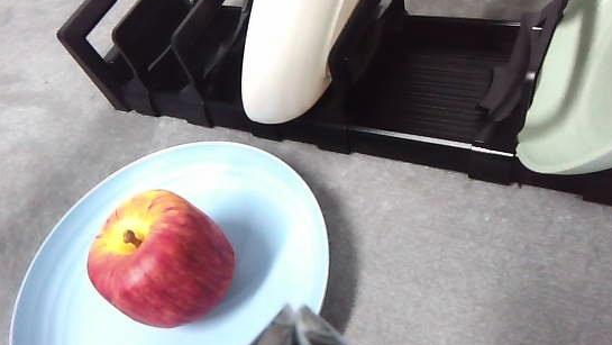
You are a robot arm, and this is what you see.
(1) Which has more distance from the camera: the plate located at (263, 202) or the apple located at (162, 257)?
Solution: I'd go with the plate.
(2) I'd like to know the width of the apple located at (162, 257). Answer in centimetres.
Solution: The apple located at (162, 257): about 7.5 cm.
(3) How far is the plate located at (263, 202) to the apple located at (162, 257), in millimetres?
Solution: Straight line: 94 mm.
